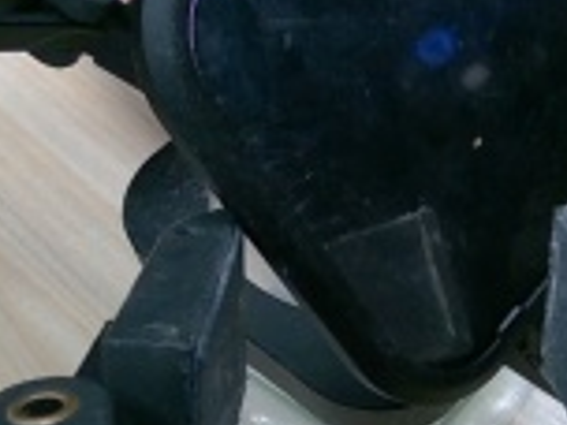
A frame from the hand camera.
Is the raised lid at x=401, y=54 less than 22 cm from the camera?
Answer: Yep.
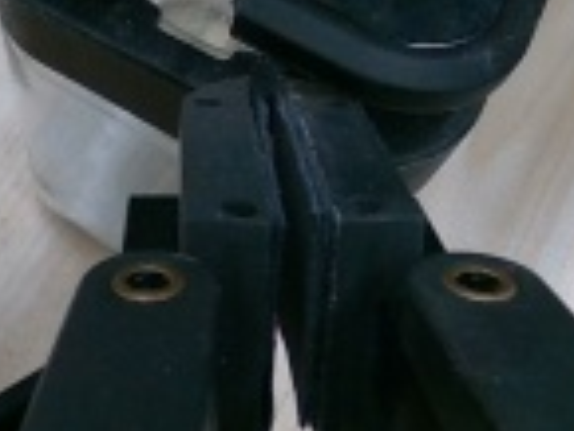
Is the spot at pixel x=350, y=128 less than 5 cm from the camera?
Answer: Nope.
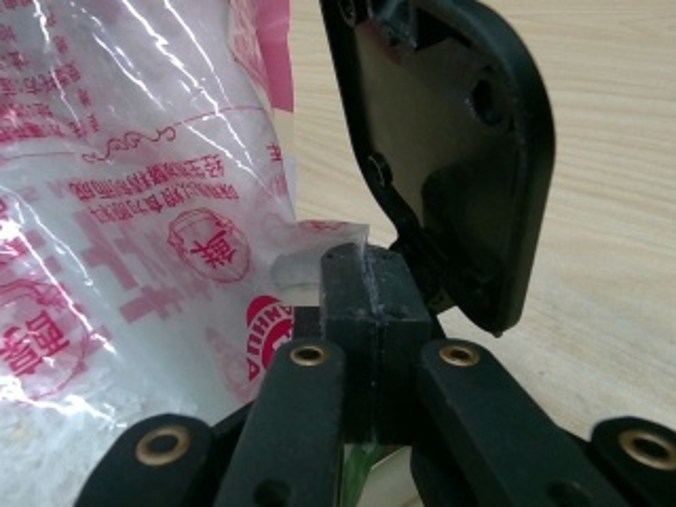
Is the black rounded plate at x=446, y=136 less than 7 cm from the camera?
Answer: Nope.
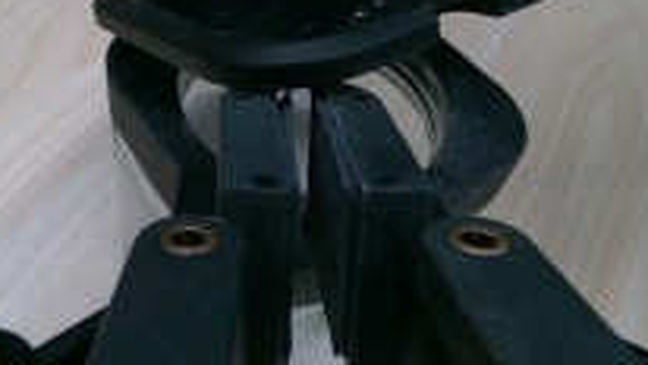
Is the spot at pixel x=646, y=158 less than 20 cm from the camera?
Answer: Nope.
